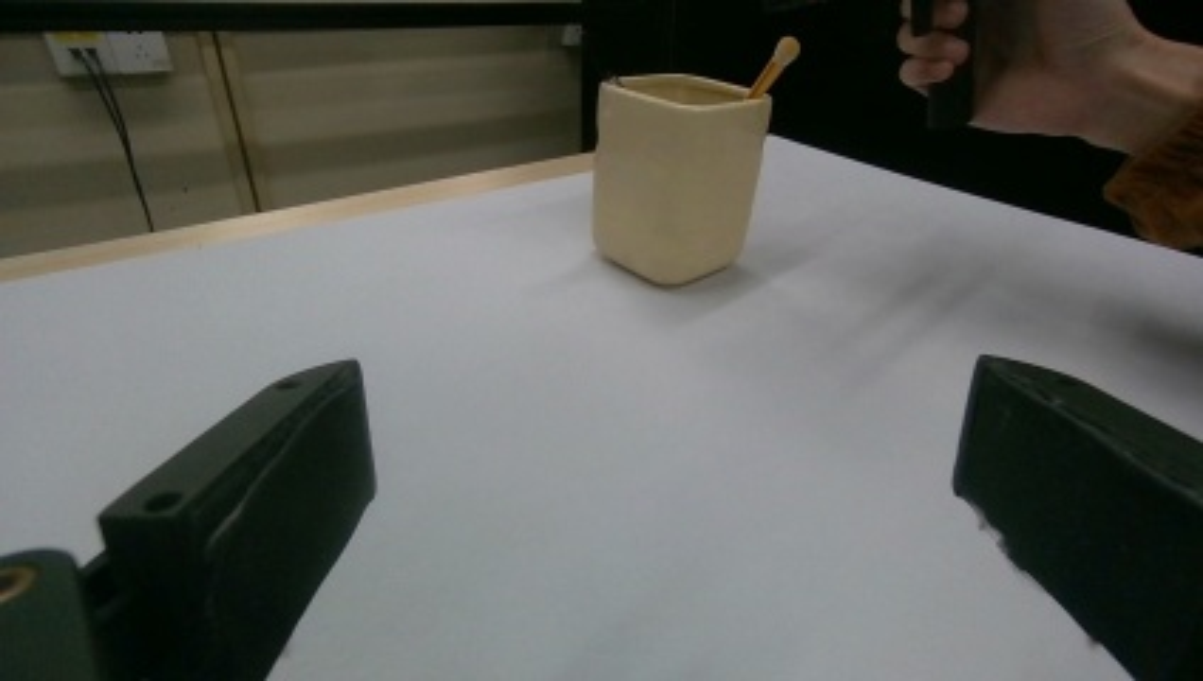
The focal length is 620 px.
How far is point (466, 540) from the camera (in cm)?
21.2
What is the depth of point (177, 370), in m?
0.279
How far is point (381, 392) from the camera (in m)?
0.277
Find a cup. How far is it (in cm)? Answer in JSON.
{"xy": [679, 177], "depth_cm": 33.7}
